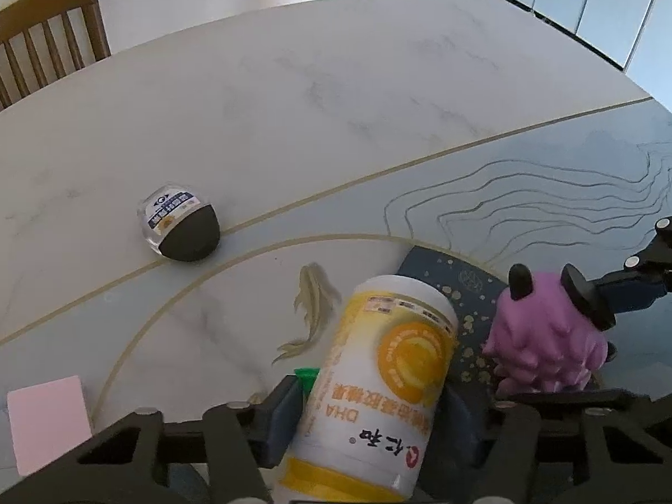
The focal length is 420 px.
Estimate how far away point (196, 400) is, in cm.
16.6
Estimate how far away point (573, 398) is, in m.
0.131
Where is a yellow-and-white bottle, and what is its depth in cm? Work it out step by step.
Pixel: (380, 388)
Edge pixels: (318, 376), (435, 411)
Size in the image = sqrt((435 - 318)^2 + (411 - 376)^2) = 122 px
True size ≈ 4.0 cm
Depth = focal length * true size / size in the image = 420 * 4.0 / 122 = 13.8 cm
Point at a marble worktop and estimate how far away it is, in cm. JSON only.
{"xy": [320, 96], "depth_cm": 28.2}
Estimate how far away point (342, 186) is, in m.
0.235
